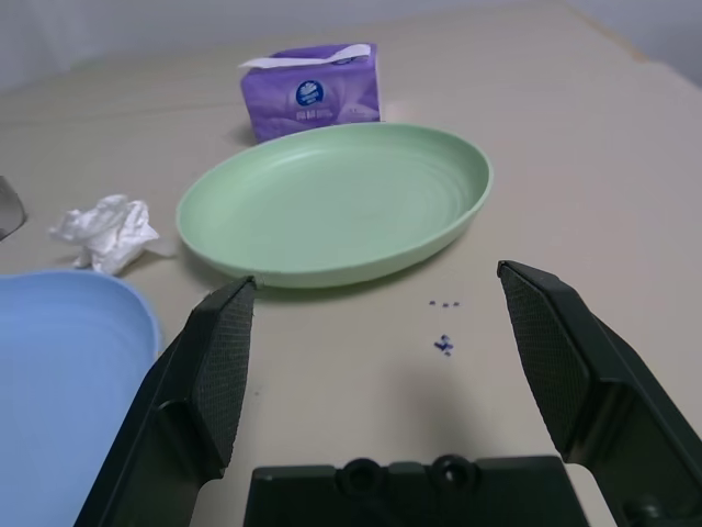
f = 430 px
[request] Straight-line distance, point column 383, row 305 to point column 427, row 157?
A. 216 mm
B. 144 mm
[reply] B. 144 mm
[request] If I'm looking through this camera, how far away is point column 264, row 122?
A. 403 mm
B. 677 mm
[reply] A. 403 mm
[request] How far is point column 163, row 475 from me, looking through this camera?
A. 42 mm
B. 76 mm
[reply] B. 76 mm
